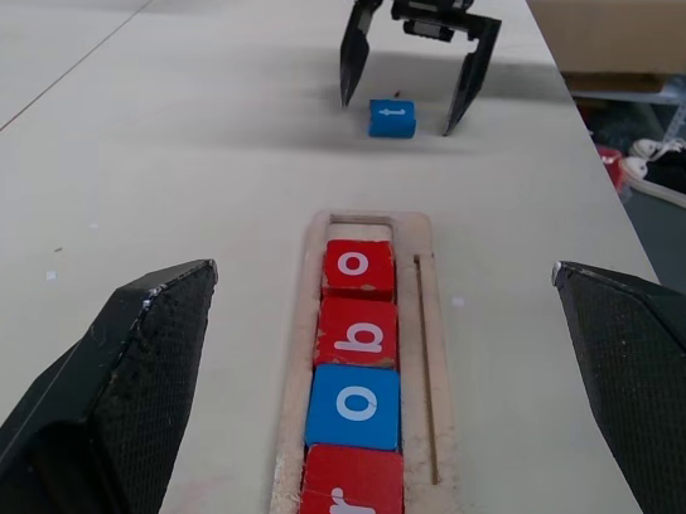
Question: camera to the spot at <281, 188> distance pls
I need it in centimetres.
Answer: 28.3 centimetres

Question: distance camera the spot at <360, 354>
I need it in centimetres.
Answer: 19.4 centimetres

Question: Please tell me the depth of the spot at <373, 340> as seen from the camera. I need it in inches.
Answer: 7.8 inches

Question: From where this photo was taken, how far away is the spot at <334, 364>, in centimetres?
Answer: 19.1 centimetres

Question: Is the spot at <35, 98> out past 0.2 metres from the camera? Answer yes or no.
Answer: yes

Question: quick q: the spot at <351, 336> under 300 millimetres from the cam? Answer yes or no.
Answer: yes

